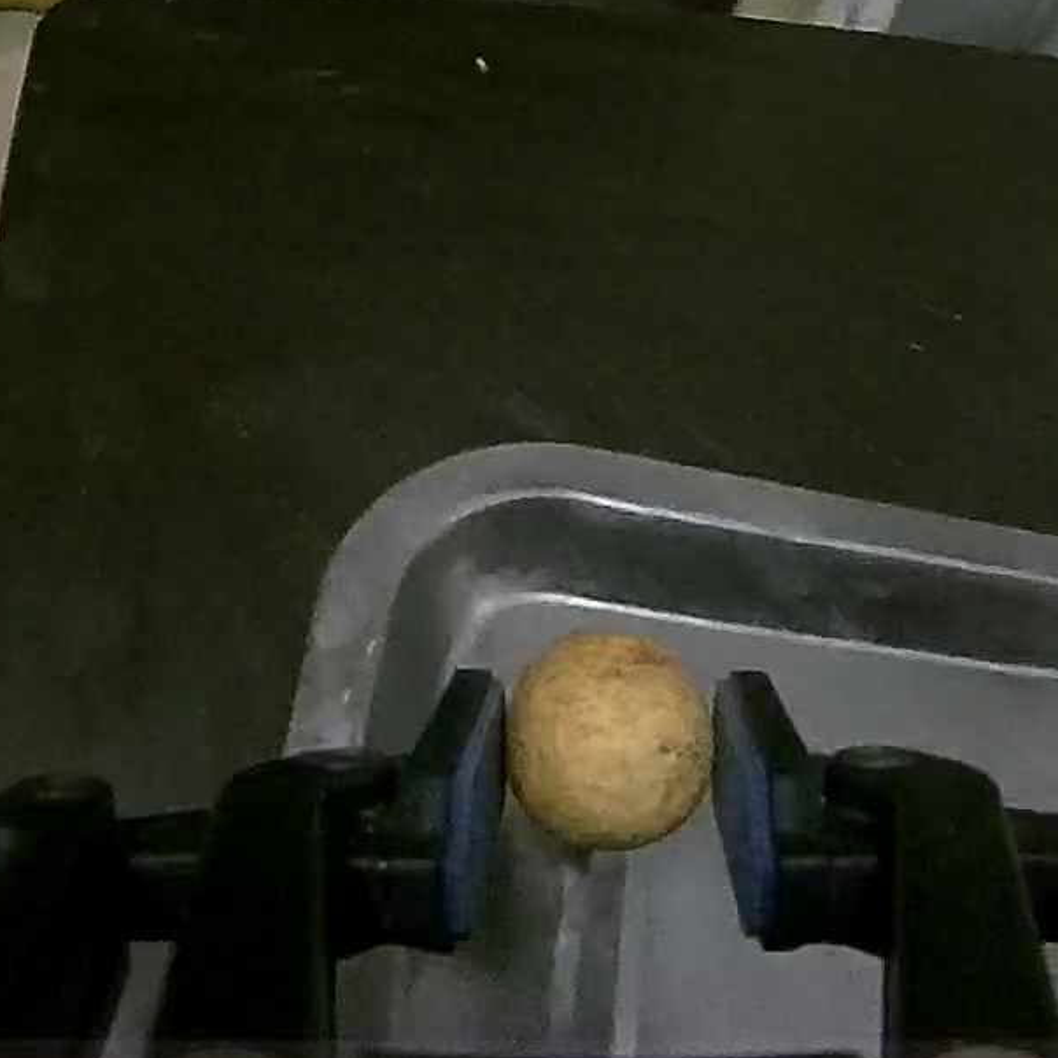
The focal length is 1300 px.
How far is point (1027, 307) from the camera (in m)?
0.289
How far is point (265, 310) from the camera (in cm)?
23.5
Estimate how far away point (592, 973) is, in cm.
16.9
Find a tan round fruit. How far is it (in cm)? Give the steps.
Position in the image: (612, 729)
Opposite edges: (609, 634), (609, 848)
Span in the image = 848 − 634 = 214 px
Actual span ≈ 2.5 cm
Distance from the camera = focal length × actual span ÷ span in the image = 1300 × 2.5 ÷ 214 = 15.2 cm
